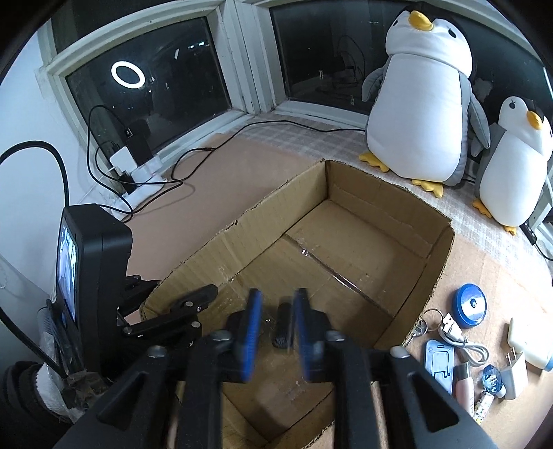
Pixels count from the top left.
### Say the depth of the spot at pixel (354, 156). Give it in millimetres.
336

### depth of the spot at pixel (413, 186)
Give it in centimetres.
27.5

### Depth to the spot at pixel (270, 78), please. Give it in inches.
17.1

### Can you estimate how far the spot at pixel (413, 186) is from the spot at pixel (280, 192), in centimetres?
21.9

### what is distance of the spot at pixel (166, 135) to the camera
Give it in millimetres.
425

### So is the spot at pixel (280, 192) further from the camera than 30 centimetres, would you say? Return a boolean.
False

